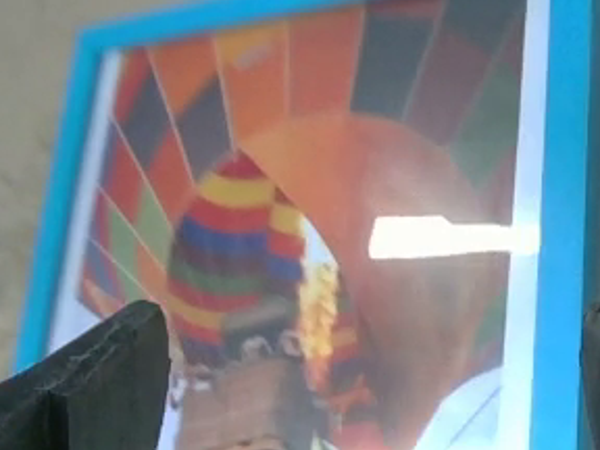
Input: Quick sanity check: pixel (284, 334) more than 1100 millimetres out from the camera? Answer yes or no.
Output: no
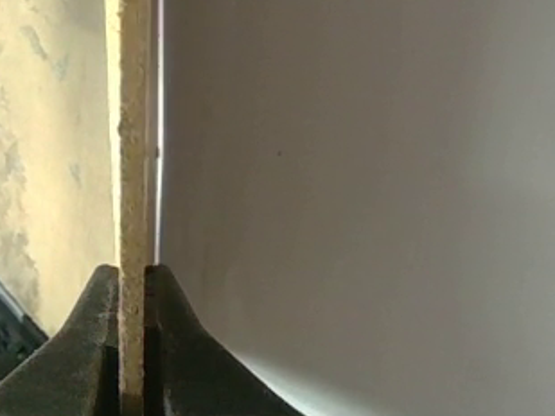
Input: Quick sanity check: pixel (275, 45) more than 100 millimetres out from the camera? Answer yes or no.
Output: yes
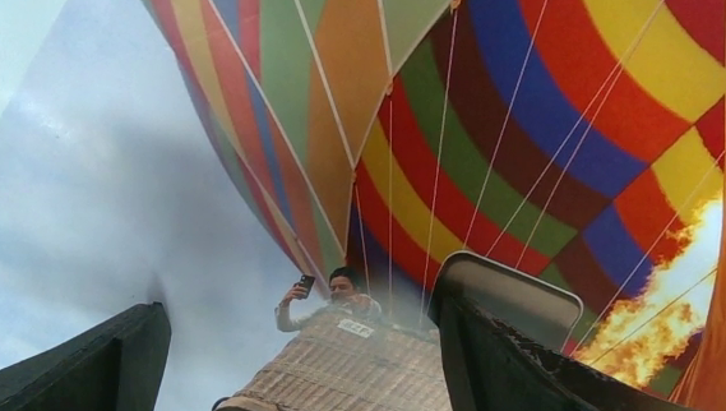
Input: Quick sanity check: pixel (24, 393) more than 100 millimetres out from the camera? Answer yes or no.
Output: no
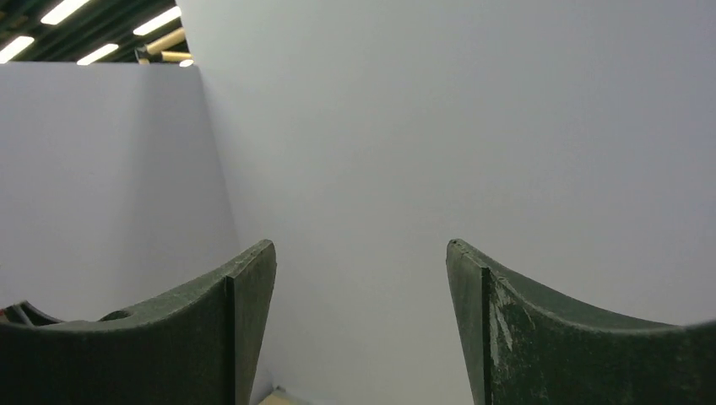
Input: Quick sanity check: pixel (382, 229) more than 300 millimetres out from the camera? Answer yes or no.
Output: yes
